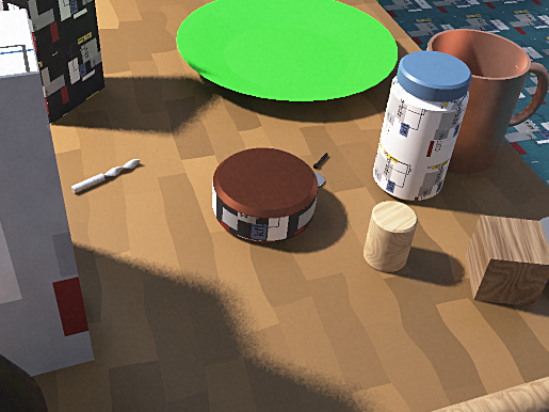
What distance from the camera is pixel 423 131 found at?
1.673 feet

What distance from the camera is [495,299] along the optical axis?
1.598 feet

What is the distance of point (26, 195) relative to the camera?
323 mm

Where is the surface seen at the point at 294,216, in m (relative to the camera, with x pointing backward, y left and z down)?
(-0.503, -0.016, 0.008)

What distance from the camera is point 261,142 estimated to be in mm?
614

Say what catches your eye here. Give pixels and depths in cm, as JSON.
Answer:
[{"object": "plate", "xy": [287, 46], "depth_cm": 74.5}, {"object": "can", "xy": [264, 194], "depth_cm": 50.7}]

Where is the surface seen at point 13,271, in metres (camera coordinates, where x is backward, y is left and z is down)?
(-0.353, 0.142, 0.035)

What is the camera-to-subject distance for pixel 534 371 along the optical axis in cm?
44.7

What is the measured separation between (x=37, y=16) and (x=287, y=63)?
0.907ft

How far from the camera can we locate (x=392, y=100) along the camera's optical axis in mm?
517

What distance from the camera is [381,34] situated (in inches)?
29.25

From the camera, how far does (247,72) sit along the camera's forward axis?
2.289 ft

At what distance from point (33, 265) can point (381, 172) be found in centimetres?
30.9
